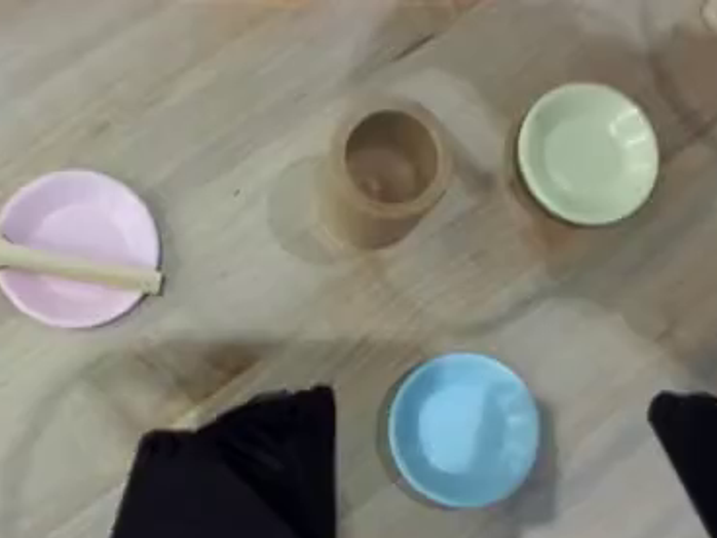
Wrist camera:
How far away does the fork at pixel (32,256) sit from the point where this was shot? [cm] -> 33.9 centimeters.
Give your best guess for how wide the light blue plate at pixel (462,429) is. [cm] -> 8.2 centimeters.
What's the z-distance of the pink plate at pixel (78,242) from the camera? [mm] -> 355 millimeters.
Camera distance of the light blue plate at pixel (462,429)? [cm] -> 37.0 centimeters.
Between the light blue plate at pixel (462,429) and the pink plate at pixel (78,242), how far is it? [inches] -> 8.5 inches.
